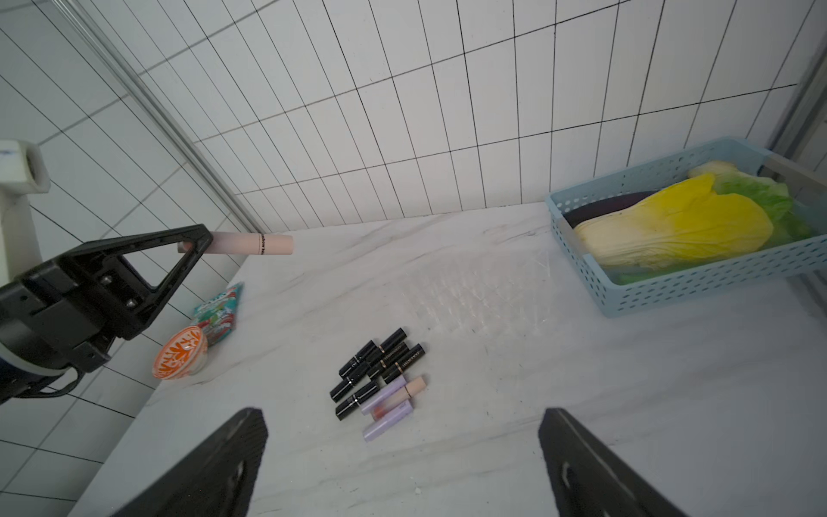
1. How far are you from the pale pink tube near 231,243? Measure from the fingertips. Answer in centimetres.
21.8 cm
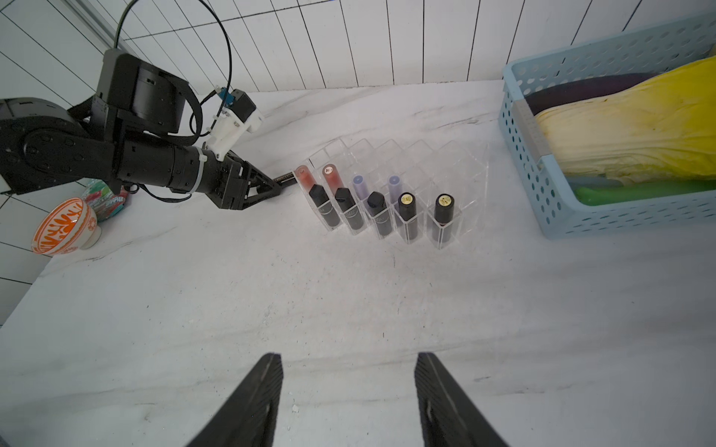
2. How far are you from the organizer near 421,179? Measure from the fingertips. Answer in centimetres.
32.8 cm
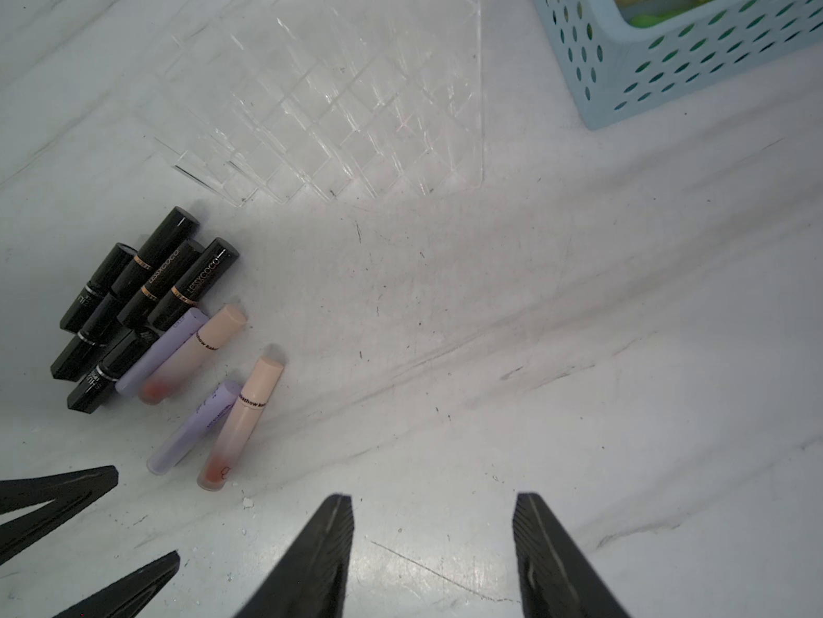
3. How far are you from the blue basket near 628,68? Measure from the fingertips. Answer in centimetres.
22.5 cm
